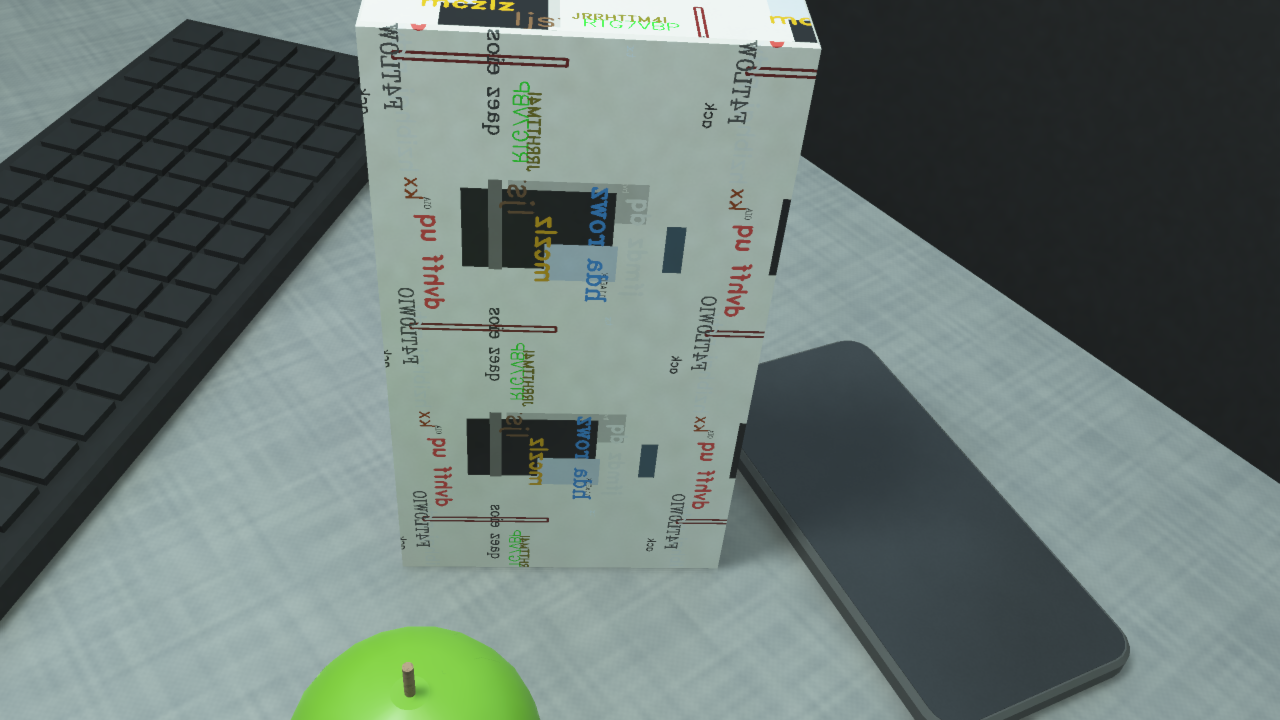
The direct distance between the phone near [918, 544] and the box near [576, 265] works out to 15.6 cm.
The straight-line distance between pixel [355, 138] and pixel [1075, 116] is 49.8 cm.
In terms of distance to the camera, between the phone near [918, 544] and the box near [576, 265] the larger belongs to the phone.
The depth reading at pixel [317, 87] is 52.4 cm.
